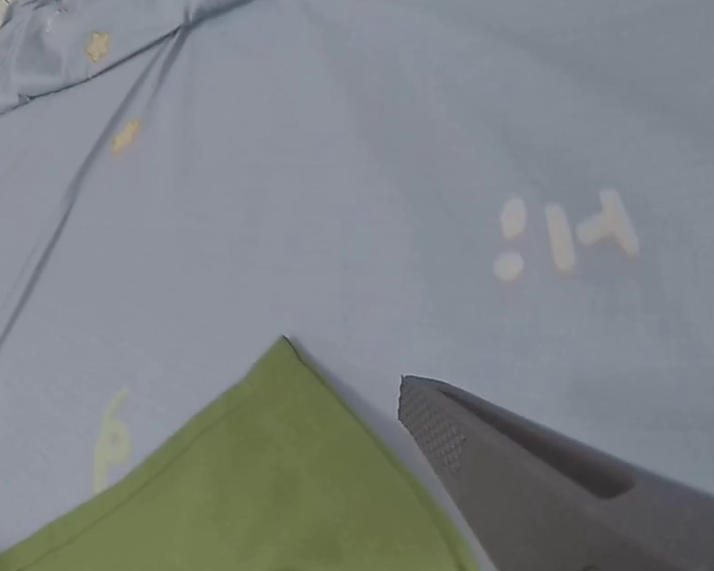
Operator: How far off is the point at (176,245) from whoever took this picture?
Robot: 24.0 cm
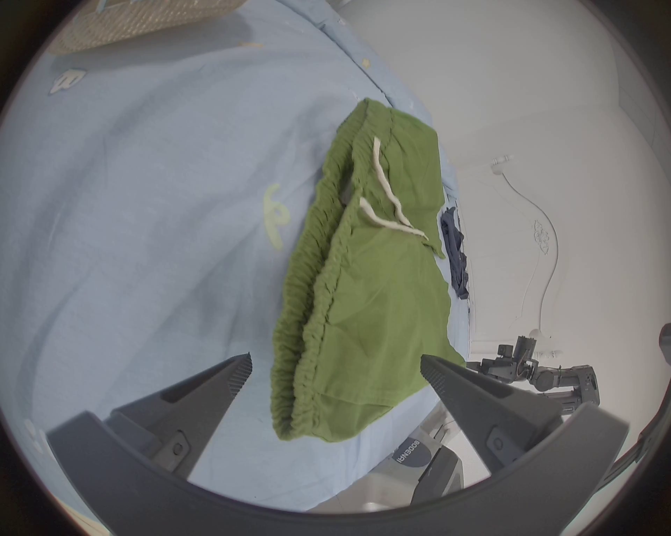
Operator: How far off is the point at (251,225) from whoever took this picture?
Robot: 11.2 cm
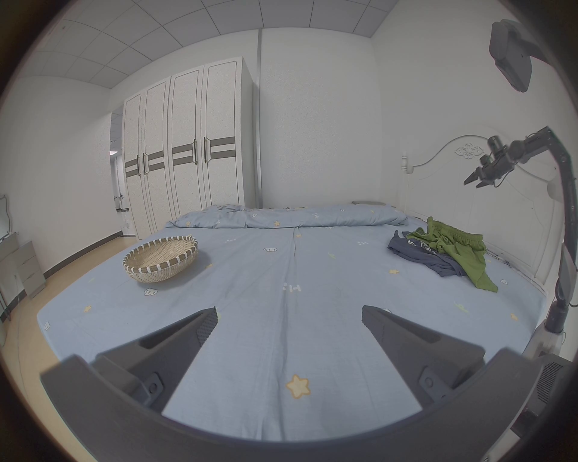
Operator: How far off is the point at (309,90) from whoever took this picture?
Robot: 145.0 cm
